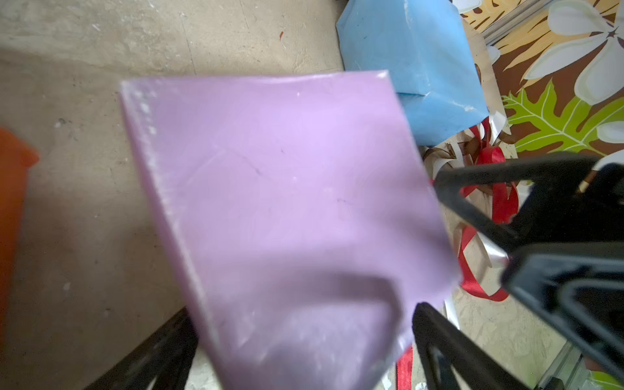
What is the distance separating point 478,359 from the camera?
6.4 cm

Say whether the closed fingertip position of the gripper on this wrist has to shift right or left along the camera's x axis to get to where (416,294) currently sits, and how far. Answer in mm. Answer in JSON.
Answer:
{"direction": "right", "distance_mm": 50}

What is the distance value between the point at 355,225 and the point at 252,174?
4.6 cm

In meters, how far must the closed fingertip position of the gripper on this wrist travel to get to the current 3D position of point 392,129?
0.096

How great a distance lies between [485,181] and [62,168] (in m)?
0.225

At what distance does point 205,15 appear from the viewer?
0.169m

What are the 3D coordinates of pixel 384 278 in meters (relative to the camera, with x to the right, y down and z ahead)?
(0.033, 0.035, 0.096)

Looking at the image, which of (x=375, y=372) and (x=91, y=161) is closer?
(x=375, y=372)

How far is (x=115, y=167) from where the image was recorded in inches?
4.77

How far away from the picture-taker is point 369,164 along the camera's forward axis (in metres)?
0.102

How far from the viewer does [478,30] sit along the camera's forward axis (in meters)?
0.626

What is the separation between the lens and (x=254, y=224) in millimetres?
72

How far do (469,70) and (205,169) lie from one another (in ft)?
0.933

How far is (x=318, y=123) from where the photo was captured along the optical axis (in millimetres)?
91

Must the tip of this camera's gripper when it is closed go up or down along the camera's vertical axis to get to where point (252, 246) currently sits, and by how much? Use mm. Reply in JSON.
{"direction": "up", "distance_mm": 34}

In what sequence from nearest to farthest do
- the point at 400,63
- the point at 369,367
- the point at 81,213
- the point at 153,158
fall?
the point at 153,158 → the point at 369,367 → the point at 81,213 → the point at 400,63

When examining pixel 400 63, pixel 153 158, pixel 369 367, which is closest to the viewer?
pixel 153 158

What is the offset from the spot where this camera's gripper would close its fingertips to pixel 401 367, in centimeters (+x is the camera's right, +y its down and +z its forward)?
(8.3, 9.9, 10.4)

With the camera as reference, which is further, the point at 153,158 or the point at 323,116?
the point at 323,116

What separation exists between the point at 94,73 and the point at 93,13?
37 mm

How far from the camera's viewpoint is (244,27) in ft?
0.609

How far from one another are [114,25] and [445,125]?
280 mm

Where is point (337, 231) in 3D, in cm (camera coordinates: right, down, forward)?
(1.1, 1.4, 8.7)

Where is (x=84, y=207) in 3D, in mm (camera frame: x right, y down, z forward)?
(-115, 7, 111)

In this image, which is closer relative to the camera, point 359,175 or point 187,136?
point 187,136

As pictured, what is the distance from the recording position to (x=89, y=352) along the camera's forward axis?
102 mm

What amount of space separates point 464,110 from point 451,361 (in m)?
0.214
